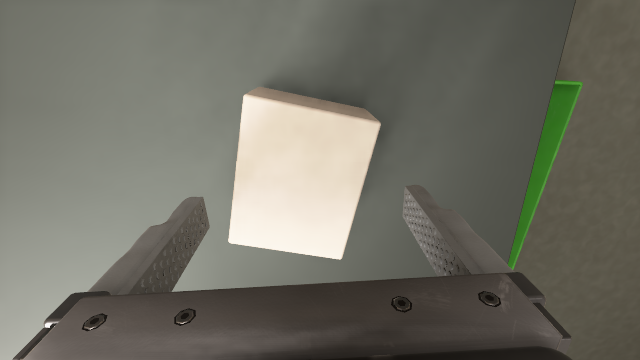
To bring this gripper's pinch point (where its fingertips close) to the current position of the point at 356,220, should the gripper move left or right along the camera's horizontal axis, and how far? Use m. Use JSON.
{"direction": "right", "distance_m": 0.040}

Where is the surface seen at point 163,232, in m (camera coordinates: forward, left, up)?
(0.124, 0.067, -0.023)

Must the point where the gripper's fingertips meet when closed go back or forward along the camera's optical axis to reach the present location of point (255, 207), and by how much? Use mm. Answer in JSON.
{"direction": "forward", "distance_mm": 21}

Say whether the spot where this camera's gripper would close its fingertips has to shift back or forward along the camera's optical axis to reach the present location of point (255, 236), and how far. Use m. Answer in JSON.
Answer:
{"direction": "forward", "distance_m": 0.030}

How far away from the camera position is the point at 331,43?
0.194m

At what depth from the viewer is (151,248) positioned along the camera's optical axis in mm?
114

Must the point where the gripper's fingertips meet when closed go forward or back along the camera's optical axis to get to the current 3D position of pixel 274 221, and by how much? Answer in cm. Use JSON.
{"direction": "forward", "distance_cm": 2.6}

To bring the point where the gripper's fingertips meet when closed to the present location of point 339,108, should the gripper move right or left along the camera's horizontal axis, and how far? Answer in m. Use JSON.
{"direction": "right", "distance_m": 0.021}

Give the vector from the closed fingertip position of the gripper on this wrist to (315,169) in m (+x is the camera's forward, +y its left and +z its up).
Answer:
(0.013, -0.005, 0.021)

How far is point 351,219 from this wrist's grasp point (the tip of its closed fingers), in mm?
41

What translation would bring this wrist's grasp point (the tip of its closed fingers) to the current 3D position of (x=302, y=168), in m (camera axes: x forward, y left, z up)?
(0.012, 0.003, 0.022)

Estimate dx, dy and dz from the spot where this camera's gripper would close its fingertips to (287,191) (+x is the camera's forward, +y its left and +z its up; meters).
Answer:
(0.018, 0.012, 0.008)

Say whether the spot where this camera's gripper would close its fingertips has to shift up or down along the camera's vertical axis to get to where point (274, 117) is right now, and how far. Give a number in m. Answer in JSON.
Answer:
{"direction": "up", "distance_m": 0.050}

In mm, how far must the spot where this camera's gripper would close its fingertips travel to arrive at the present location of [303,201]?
21

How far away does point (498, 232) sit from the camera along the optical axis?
0.849 ft

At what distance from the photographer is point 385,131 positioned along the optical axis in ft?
0.719

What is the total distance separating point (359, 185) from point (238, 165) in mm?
75

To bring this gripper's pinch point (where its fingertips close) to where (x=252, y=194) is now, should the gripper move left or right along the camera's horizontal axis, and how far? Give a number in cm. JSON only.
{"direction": "left", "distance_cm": 3.4}

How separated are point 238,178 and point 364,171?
0.078 m

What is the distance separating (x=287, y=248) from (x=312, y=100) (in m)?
0.102
